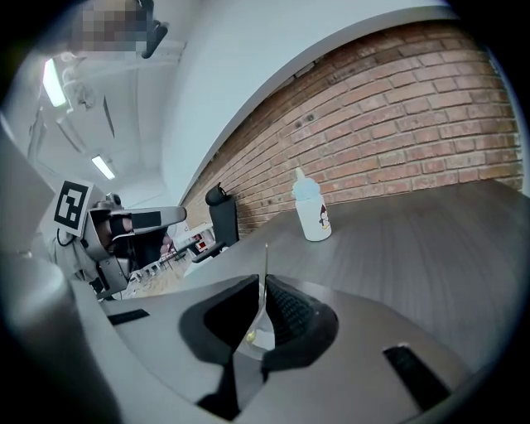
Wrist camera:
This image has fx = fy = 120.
How wide does the white bottle measure in cm? No need to be exact. 8 centimeters
What distance separates the white bottle from the camera in cm? No need to be exact. 33 centimeters
